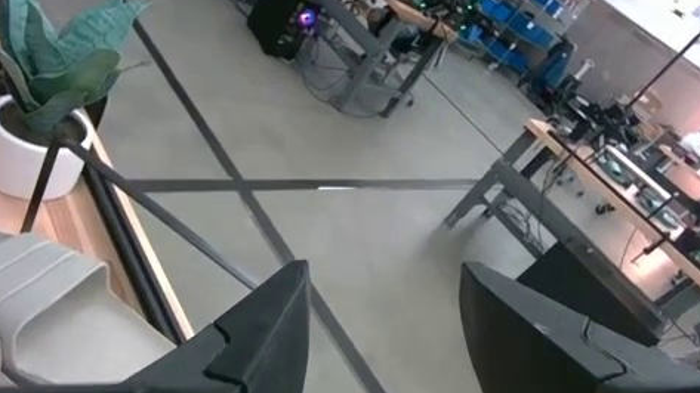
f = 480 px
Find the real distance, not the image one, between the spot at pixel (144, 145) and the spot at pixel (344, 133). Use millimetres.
1503 millimetres
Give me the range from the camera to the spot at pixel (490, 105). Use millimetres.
5486 millimetres
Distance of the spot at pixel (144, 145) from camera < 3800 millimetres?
yes
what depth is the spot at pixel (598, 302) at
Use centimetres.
228.2 centimetres
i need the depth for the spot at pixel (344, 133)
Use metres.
3.313 metres
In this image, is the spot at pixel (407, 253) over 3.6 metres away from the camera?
no
